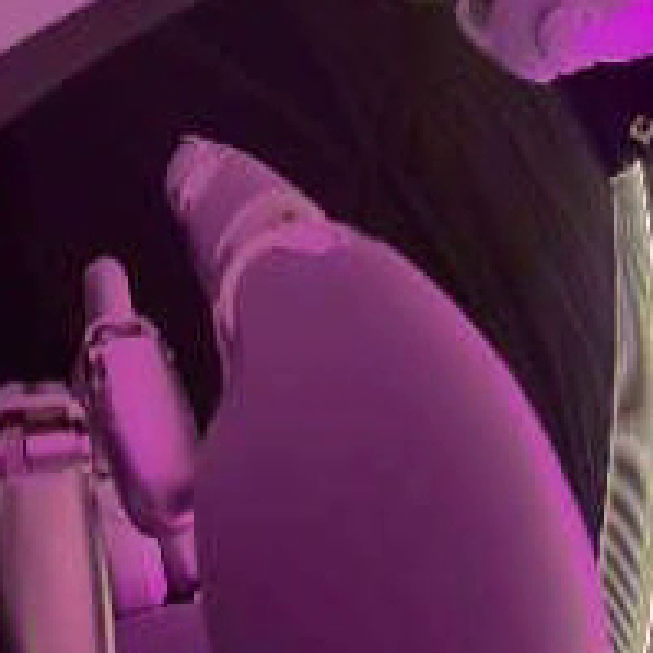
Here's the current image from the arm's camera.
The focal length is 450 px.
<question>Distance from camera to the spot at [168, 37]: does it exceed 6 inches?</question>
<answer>Yep</answer>
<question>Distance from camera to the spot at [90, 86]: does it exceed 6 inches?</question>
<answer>Yep</answer>
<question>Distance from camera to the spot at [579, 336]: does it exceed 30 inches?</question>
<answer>Yep</answer>
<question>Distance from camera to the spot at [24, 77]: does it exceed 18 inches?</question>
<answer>Nope</answer>
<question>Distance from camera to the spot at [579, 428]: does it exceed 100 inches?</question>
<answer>Nope</answer>
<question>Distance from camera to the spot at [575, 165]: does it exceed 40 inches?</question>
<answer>Yep</answer>
